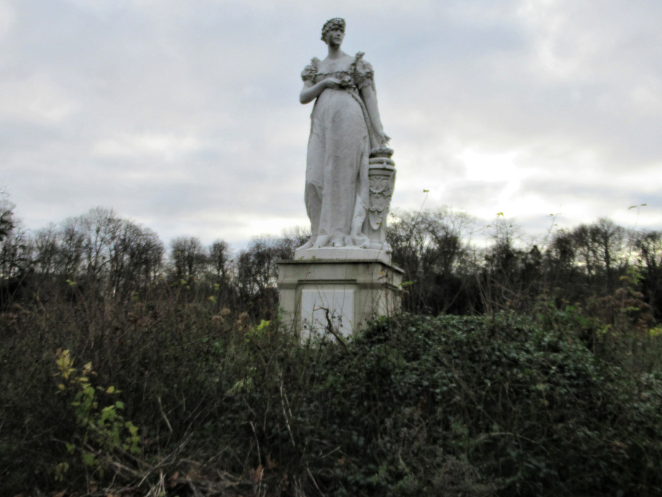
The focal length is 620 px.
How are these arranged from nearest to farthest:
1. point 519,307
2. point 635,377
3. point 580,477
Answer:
point 580,477
point 635,377
point 519,307

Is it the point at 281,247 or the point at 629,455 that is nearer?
the point at 629,455

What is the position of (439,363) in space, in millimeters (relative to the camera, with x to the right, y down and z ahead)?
(736, 780, 4226)

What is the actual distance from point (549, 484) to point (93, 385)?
2712 millimetres

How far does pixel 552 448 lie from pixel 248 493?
5.27 ft

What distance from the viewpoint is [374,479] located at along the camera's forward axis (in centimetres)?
317

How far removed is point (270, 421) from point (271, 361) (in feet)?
1.81

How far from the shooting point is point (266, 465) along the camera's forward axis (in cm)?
341

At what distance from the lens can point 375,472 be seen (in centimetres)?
332

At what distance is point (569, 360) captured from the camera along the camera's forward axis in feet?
13.4

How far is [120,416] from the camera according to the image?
134 inches

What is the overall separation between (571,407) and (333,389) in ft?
4.72

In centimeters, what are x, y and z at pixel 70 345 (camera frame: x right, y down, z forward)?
(-170, 63, 409)

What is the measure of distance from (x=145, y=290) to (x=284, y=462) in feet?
10.1

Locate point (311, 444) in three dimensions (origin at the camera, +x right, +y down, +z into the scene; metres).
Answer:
(-0.11, 1.10, 3.50)

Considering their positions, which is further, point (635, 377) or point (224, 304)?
point (224, 304)

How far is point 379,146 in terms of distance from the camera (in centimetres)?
783

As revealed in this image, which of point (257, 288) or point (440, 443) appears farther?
point (257, 288)

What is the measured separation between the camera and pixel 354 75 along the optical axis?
7730 mm

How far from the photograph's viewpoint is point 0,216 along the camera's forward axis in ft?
50.7

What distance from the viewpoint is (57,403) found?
3.59 m

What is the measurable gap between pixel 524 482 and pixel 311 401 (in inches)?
52.9

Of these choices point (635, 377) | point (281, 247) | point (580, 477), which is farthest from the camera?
point (281, 247)
